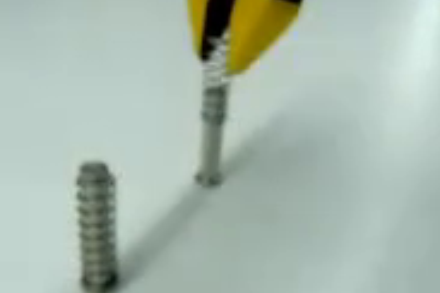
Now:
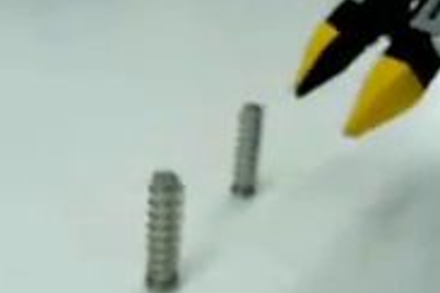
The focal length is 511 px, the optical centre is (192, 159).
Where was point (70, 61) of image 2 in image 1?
[22, 49]
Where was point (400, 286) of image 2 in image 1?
[366, 282]
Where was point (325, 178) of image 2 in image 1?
[285, 165]
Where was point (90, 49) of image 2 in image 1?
[43, 36]
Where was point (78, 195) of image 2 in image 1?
[19, 190]
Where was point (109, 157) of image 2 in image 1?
[54, 148]
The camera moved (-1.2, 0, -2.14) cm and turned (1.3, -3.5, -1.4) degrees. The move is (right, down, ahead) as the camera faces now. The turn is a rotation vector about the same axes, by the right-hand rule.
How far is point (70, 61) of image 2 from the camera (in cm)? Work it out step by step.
Match in image 1: (22, 49)
Lens distortion: too large to triangulate
Depth by eye: about 56.4 cm
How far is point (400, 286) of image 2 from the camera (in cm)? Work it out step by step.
Match in image 1: (366, 282)
Lens distortion: too large to triangulate
Depth by eye: about 23.9 cm
